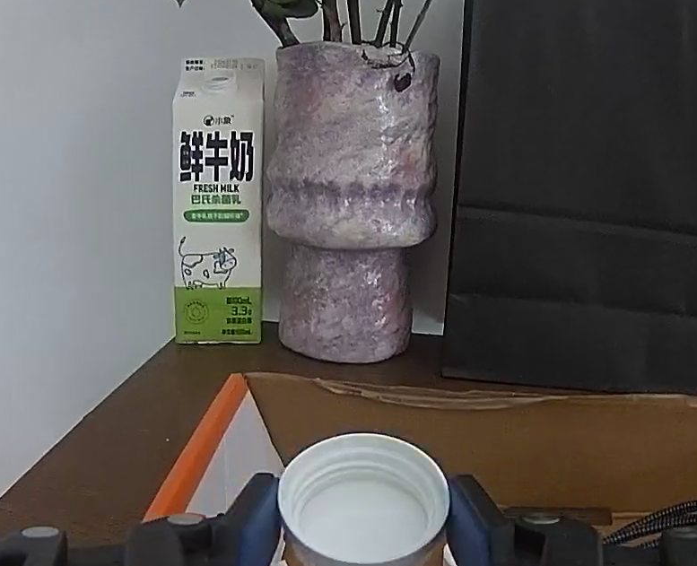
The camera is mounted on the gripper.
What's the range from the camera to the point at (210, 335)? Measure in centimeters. It's about 55.1 centimeters away.
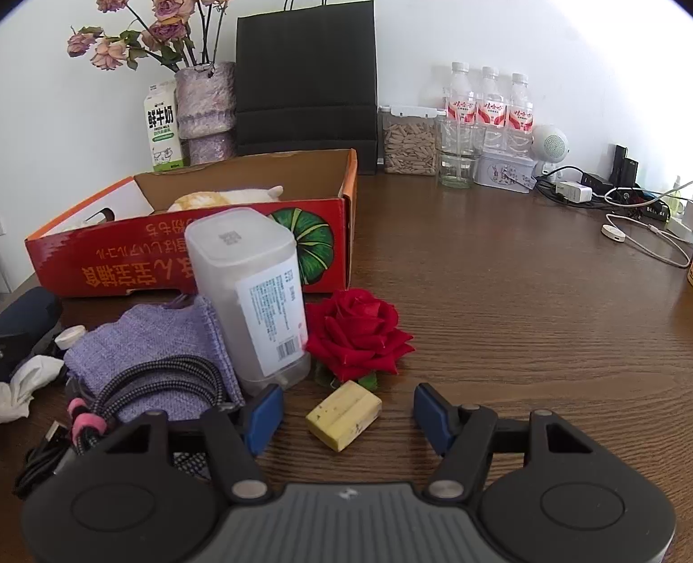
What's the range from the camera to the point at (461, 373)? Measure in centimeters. It's about 18.2 centimeters away.
